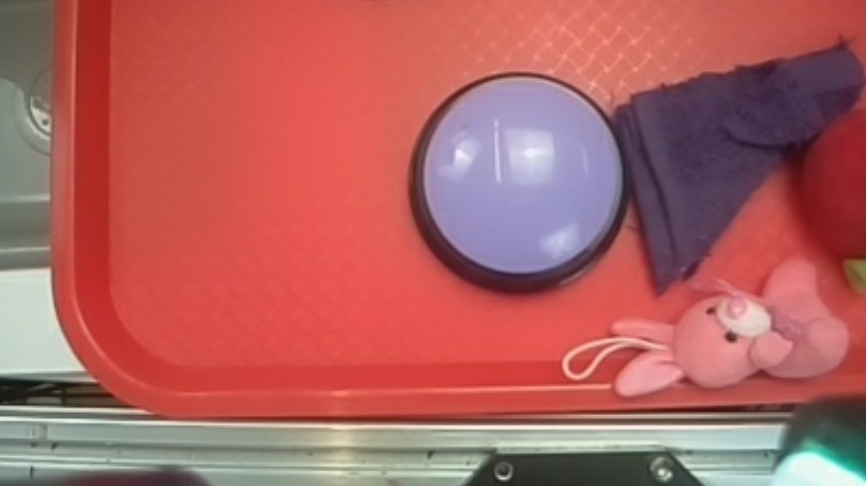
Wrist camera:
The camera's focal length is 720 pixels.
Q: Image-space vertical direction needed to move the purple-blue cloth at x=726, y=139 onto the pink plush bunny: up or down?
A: down
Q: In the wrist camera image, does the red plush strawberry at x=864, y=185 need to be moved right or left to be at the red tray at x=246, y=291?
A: left
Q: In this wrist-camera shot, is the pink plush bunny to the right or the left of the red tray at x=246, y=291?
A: right
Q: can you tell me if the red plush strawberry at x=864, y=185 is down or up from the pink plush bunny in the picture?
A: up
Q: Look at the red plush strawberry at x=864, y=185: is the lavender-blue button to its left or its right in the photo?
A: left
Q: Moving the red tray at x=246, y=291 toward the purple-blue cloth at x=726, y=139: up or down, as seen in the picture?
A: up
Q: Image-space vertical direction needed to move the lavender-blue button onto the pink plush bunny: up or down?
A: down
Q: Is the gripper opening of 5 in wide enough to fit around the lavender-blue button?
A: yes
